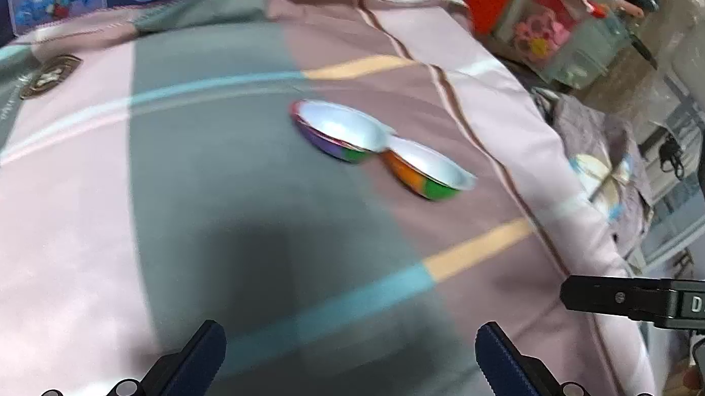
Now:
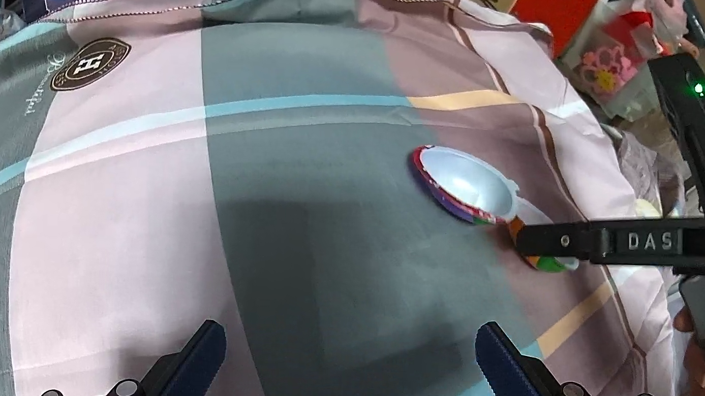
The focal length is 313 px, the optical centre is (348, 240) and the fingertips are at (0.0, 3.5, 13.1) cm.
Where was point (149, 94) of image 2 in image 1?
[94, 94]
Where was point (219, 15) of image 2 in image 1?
[149, 27]
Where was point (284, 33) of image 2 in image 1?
[201, 35]
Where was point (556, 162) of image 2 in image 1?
[460, 112]
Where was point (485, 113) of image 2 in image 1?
[381, 77]
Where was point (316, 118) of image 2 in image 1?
[215, 95]
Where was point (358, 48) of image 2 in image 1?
[263, 38]
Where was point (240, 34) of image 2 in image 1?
[166, 40]
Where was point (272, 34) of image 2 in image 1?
[191, 37]
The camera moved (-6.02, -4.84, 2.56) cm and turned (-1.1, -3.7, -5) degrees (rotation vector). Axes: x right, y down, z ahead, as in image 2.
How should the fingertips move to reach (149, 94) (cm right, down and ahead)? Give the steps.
Same point in image 1: (94, 94)
Lens distortion: too large to triangulate
Estimated depth ≈ 16.7 cm
Right of the camera ≈ -13.7 cm
Down from the camera ≈ -10.0 cm
From the fingertips = (right, down, depth) − fingertips = (-13.7, -10.0, 16.7) − (0.0, 3.5, 13.1) = (-13.7, -13.5, 3.6) cm
Between the fingers? no
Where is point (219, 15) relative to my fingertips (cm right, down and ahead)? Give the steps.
Same point in image 1: (149, 27)
Lens distortion: too large to triangulate
Estimated depth ≈ 20.0 cm
Right of the camera ≈ -11.0 cm
Down from the camera ≈ -19.2 cm
From the fingertips = (right, down, depth) − fingertips = (-11.0, -19.2, 20.0) − (0.0, 3.5, 13.1) = (-11.0, -22.7, 6.9) cm
Between the fingers? no
